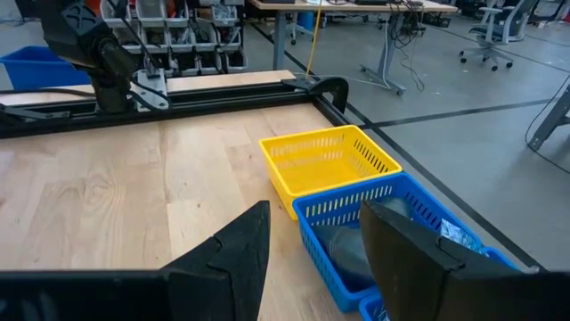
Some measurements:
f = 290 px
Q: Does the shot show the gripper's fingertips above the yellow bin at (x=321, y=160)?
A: No.
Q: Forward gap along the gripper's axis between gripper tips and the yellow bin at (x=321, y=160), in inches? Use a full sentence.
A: Counting only the direction the gripper points, the yellow bin is ahead of the jaw tips by 12.2 inches.
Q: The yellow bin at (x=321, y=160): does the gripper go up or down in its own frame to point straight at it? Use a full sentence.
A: In the tool frame, pointing straight at the yellow bin at (x=321, y=160) requires the gripper to move down.
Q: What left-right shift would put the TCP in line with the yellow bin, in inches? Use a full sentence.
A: With respect to the gripper tips, the lateral displacement of the yellow bin is 1.6 inches to the right.
